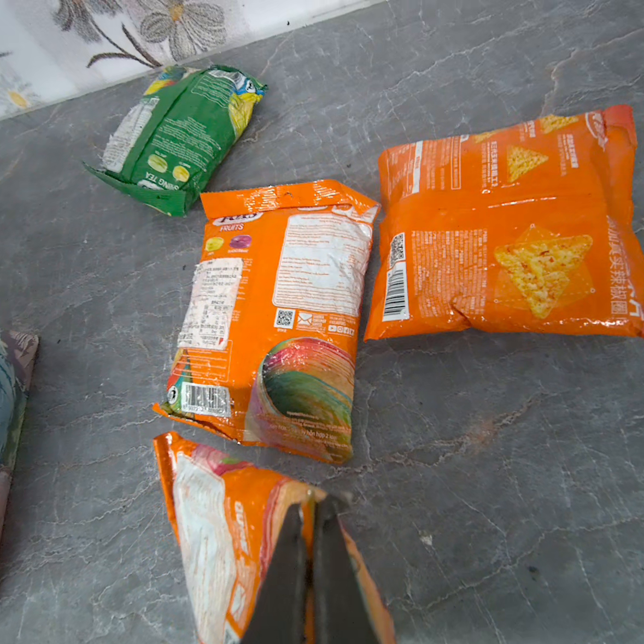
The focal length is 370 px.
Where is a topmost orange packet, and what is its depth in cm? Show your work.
Position in the image: (511, 251)
Edges: (512, 331), (519, 125)
Apparent span = √((519 - 512)² + (331 - 125)²) = 206 px
Real span ≈ 11.0 cm
Depth = focal length × real span / apparent span = 370 × 11.0 / 206 = 19.8 cm
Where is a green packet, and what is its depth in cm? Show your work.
Position in the image: (169, 144)
Edges: (130, 195), (219, 66)
Apparent span = √((219 - 130)² + (195 - 66)²) = 157 px
Real span ≈ 13.7 cm
Depth = focal length × real span / apparent span = 370 × 13.7 / 157 = 32.3 cm
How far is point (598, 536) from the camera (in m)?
0.170
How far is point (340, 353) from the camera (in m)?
0.216
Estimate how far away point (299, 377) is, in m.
0.216
